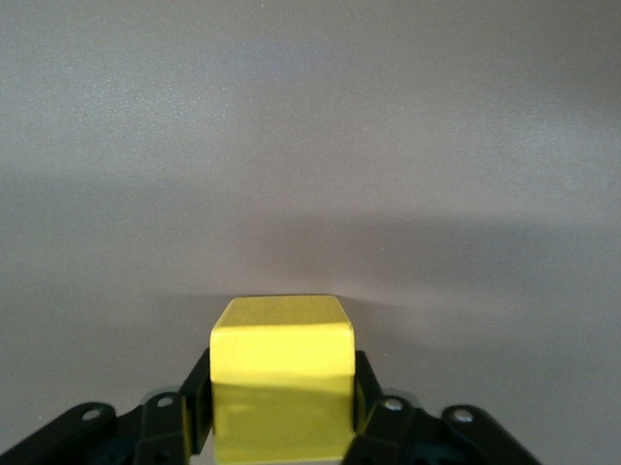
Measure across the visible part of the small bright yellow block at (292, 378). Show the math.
Real span ~ 5.0 cm
Opposite edges: (212, 381), (352, 376)
Span in pixels = sqrt((352 - 212)**2 + (381 - 376)**2) = 140 px
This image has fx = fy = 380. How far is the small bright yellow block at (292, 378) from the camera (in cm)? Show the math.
Distance from the camera = focal length * real span / span in pixels = 380 * 5.0 / 140 = 13.6 cm
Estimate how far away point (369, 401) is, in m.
0.12
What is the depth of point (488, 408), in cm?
18.6
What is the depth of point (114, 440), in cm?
10.5
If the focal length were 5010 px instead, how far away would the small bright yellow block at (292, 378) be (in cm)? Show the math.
Distance from the camera = focal length * real span / span in pixels = 5010 * 5.0 / 140 = 178.9 cm
